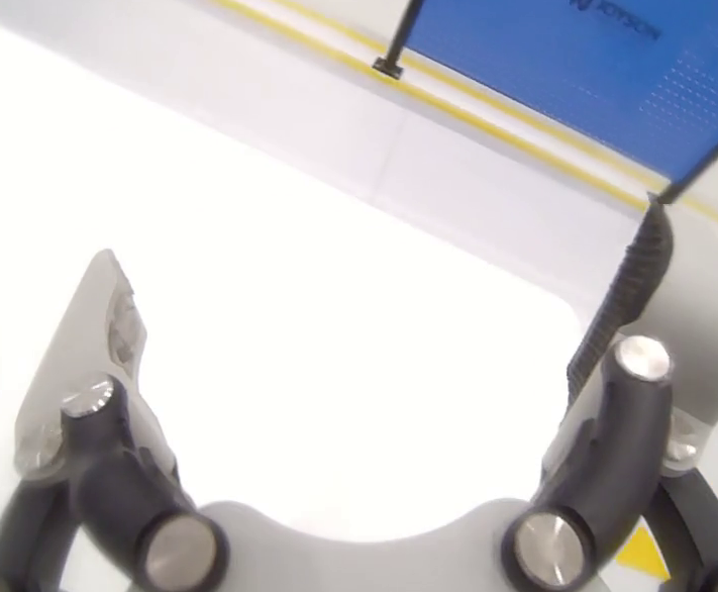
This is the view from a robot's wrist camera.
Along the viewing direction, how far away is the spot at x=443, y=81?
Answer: Looks like 203cm.
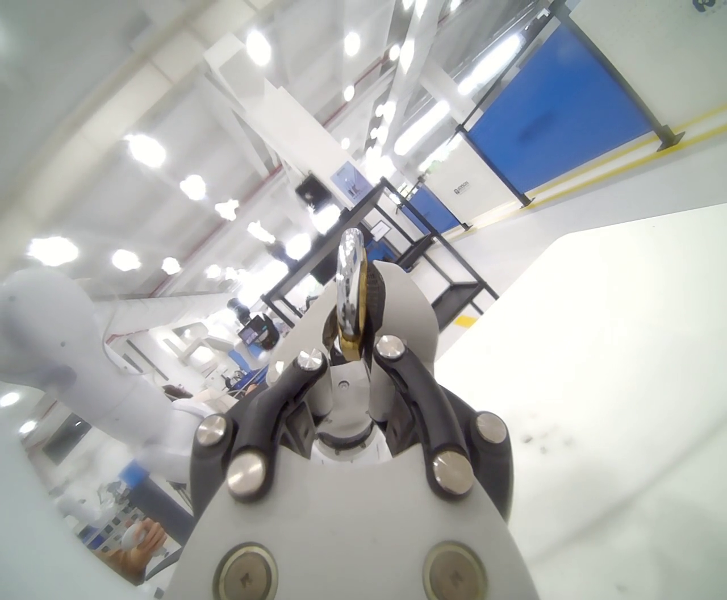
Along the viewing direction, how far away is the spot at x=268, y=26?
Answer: Looks like 295cm.
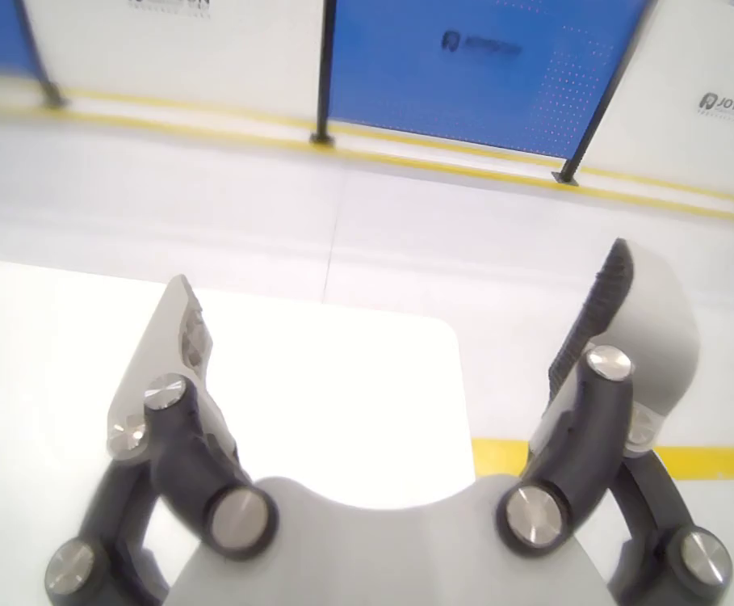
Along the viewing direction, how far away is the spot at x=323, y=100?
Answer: Looks like 190cm.
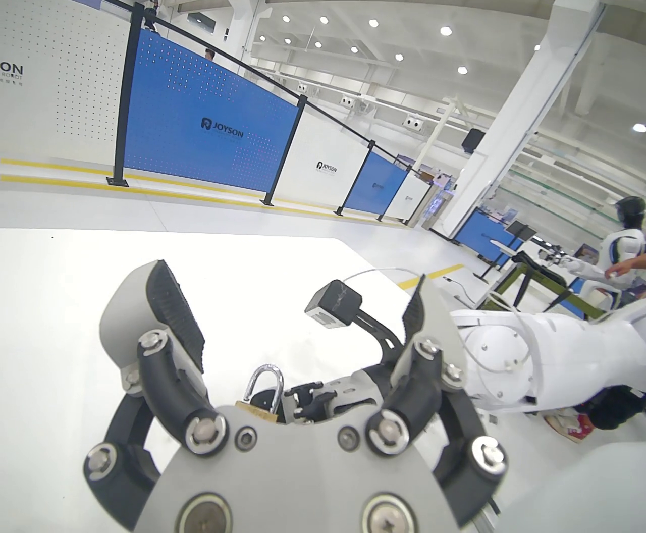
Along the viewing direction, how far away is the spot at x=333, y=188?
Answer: Looks like 336cm.
